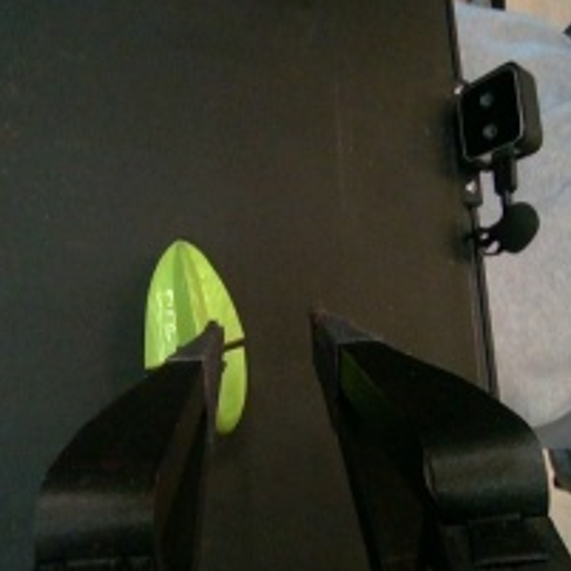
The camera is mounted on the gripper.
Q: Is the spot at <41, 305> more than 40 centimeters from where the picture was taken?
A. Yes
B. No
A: B. No
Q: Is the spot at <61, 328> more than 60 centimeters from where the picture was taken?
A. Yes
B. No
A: B. No
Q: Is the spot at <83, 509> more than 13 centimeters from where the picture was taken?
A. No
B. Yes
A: A. No
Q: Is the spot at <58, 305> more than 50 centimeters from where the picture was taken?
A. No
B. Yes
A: A. No
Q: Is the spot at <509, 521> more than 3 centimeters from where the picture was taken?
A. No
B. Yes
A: B. Yes
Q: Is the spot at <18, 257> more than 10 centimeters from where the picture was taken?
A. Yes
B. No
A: A. Yes
